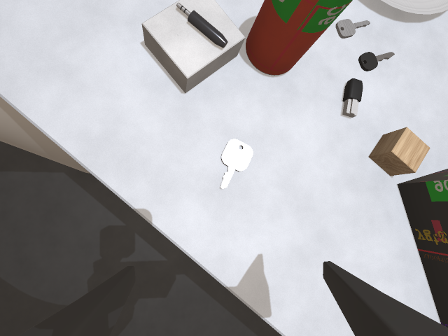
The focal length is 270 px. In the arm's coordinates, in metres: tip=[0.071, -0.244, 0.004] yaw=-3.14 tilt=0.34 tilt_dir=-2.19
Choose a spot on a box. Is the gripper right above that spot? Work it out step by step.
Box: at (190, 43)
Going straight down, the gripper lands at: (207, 247)
Offset right in the picture ≈ -0.017 m
Offset up in the picture ≈ 0.166 m
Picture right, in the arm's axes = (cos(yaw), sin(yaw)) = (cos(-3.14), sin(-3.14)) = (-1.000, -0.002)
Picture up, in the arm's axes = (-sin(yaw), cos(yaw)) = (0.002, -1.000)
Move = offset right * picture right + offset up * picture up = -0.017 * (-1.000, -0.002) + 0.166 * (0.002, -1.000) = (0.017, -0.166) m
Goal = tip + move = (0.071, -0.244) + (0.017, -0.166) = (0.088, -0.410) m
Length of the move = sqrt(0.017^2 + (-0.166)^2) = 0.167 m
Lined up (within 0.02 m)? 0.167 >= 0.02, so no
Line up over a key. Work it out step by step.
Key: at (235, 159)
Going straight down, the gripper lands at: (207, 247)
Offset right in the picture ≈ 0.025 m
Offset up in the picture ≈ 0.076 m
Picture right, in the arm's axes = (cos(yaw), sin(yaw)) = (cos(-3.14), sin(-3.14)) = (-1.000, -0.002)
Picture up, in the arm's axes = (-sin(yaw), cos(yaw)) = (0.002, -1.000)
Move = offset right * picture right + offset up * picture up = 0.025 * (-1.000, -0.002) + 0.076 * (0.002, -1.000) = (-0.025, -0.076) m
Goal = tip + move = (0.071, -0.244) + (-0.025, -0.076) = (0.046, -0.320) m
Length of the move = sqrt((-0.025)^2 + (-0.076)^2) = 0.080 m
Lined up before moving (within 0.02 m)? 0.080 >= 0.02, so no
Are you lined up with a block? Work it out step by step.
Block: at (400, 152)
Going straight down, the gripper lands at: (207, 247)
Offset right in the picture ≈ 0.172 m
Offset up in the picture ≈ 0.080 m
Picture right, in the arm's axes = (cos(yaw), sin(yaw)) = (cos(-3.14), sin(-3.14)) = (-1.000, -0.002)
Picture up, in the arm's axes = (-sin(yaw), cos(yaw)) = (0.002, -1.000)
Move = offset right * picture right + offset up * picture up = 0.172 * (-1.000, -0.002) + 0.080 * (0.002, -1.000) = (-0.172, -0.080) m
Goal = tip + move = (0.071, -0.244) + (-0.172, -0.080) = (-0.101, -0.324) m
Length of the move = sqrt((-0.172)^2 + (-0.080)^2) = 0.190 m
Lined up (within 0.02 m)? 0.190 >= 0.02, so no
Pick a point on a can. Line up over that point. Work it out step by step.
Can: at (288, 31)
Going straight down, the gripper lands at: (207, 247)
Offset right in the picture ≈ 0.052 m
Offset up in the picture ≈ 0.160 m
Picture right, in the arm's axes = (cos(yaw), sin(yaw)) = (cos(-3.14), sin(-3.14)) = (-1.000, -0.002)
Picture up, in the arm's axes = (-sin(yaw), cos(yaw)) = (0.002, -1.000)
Move = offset right * picture right + offset up * picture up = 0.052 * (-1.000, -0.002) + 0.160 * (0.002, -1.000) = (-0.052, -0.160) m
Goal = tip + move = (0.071, -0.244) + (-0.052, -0.160) = (0.019, -0.404) m
Length of the move = sqrt((-0.052)^2 + (-0.160)^2) = 0.168 m
Lined up before moving (within 0.02 m)? 0.168 >= 0.02, so no
